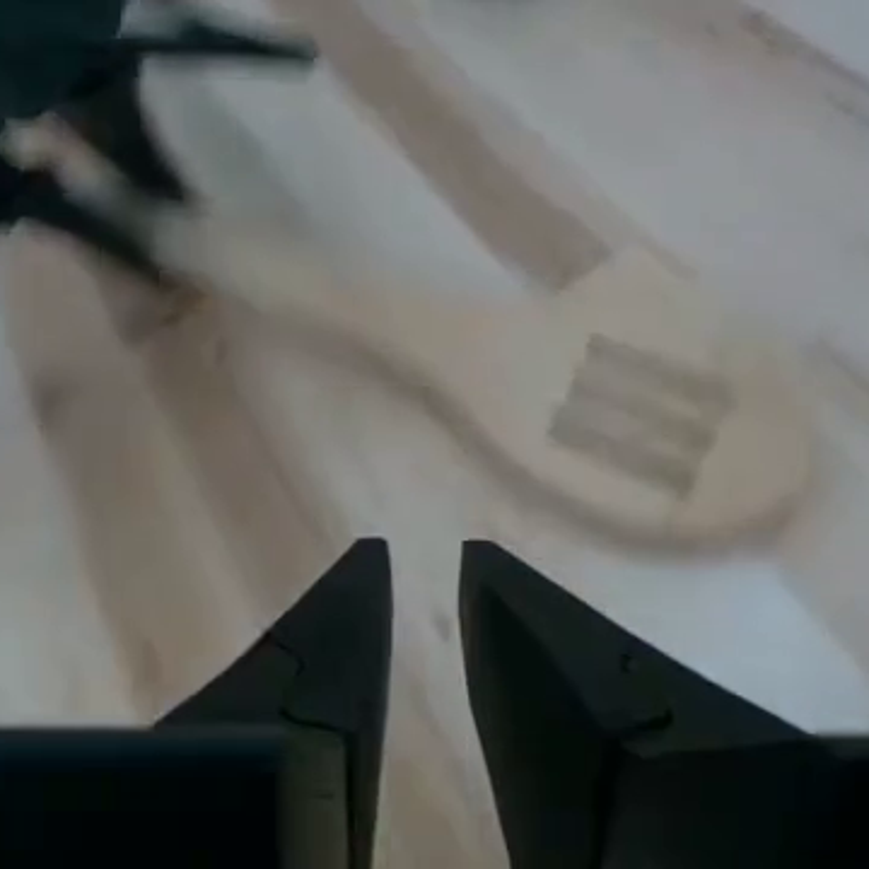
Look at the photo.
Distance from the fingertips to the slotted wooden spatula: 148 millimetres.
